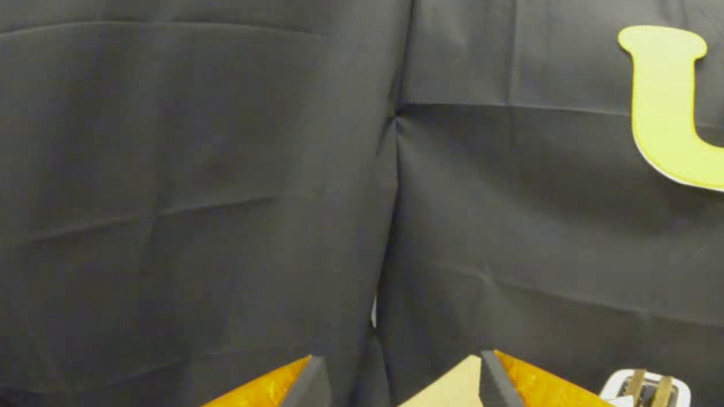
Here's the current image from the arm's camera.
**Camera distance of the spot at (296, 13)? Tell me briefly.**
It's 0.644 m away.

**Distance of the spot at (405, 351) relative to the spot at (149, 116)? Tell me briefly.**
Approximately 0.882 m.

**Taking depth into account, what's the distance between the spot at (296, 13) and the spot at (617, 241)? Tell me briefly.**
Around 0.799 m.

